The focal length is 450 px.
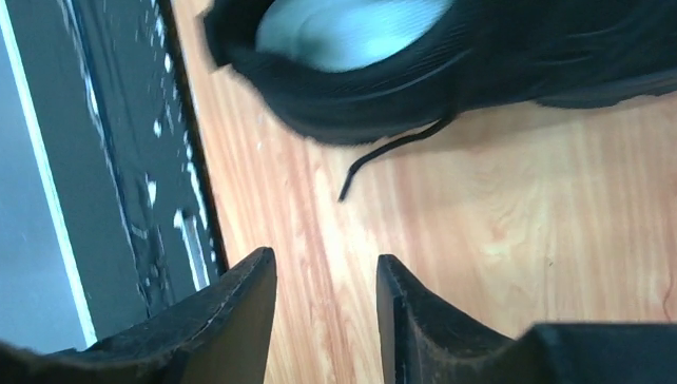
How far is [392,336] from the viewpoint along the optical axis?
0.10 meters

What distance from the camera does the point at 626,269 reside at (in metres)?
0.23

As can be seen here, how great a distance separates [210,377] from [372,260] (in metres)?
0.20

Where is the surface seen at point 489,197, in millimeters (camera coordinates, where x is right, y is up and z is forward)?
(83, -3, 248)

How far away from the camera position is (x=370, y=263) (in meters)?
0.27

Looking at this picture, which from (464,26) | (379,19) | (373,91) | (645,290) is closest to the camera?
(464,26)

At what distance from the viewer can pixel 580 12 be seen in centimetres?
15.3

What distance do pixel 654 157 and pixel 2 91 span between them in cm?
42.4

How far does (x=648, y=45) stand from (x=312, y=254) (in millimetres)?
198

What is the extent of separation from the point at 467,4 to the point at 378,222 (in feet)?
0.48

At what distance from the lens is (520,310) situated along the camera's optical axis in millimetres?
251

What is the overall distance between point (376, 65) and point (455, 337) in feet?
0.38

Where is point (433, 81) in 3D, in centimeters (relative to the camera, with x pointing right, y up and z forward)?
(3.6, 4.1, 17.1)

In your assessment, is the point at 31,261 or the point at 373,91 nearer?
the point at 373,91

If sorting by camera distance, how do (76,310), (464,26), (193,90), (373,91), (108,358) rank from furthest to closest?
(76,310) → (193,90) → (373,91) → (464,26) → (108,358)

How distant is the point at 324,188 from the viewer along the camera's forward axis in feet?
0.90

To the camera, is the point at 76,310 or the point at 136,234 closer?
the point at 136,234

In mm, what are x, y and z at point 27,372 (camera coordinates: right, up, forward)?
(-28, -17, 41)

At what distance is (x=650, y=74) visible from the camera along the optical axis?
0.618ft

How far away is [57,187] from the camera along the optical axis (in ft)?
1.08

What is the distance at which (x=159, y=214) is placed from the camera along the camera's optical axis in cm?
31.2

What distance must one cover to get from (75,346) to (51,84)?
198mm

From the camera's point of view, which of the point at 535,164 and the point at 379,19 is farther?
the point at 535,164
